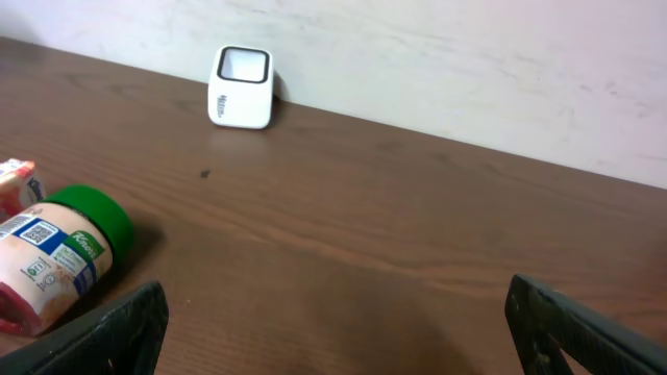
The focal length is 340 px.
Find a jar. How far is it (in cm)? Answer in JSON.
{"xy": [66, 239], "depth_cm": 21.0}
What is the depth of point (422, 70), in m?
0.528
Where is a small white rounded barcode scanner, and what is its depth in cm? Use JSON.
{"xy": [242, 72], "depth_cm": 49.3}
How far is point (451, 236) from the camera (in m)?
0.365
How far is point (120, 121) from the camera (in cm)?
45.8
